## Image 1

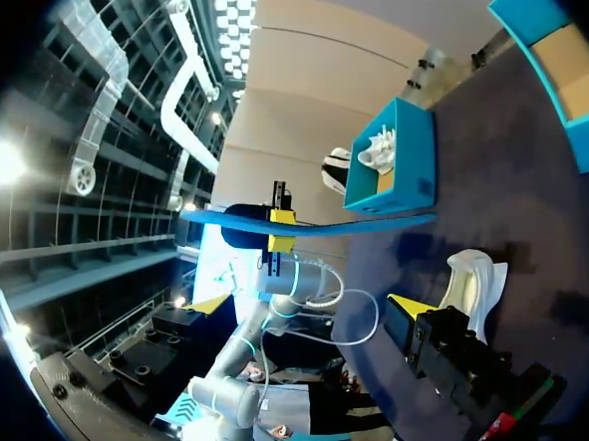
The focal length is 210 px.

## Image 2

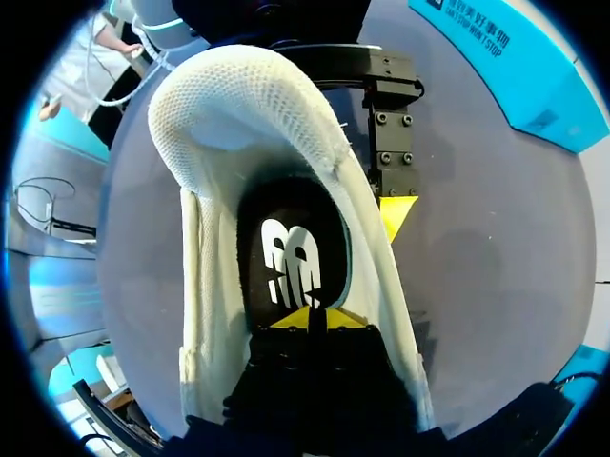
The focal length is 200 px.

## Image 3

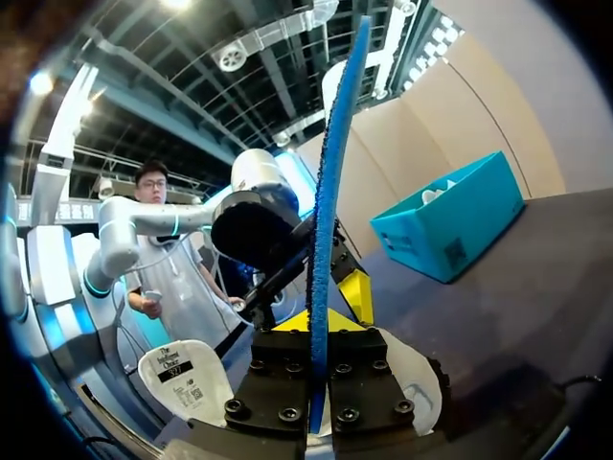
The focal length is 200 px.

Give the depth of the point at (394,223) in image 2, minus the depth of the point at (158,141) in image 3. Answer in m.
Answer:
-3.19 meters
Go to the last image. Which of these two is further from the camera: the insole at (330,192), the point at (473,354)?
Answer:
the point at (473,354)
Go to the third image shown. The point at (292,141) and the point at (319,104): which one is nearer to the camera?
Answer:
the point at (319,104)
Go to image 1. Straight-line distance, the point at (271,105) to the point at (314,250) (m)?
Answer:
1.70 meters
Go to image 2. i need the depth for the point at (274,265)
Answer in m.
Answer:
0.11 meters
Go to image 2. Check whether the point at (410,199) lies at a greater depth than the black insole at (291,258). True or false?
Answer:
false
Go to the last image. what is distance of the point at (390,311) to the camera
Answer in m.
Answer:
0.33 meters
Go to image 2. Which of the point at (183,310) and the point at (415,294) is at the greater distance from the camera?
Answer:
the point at (183,310)
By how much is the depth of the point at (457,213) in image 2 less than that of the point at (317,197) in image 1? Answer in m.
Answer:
2.07 meters
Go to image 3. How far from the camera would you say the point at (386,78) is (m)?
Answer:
4.10 meters
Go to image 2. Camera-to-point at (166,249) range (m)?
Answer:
0.16 meters
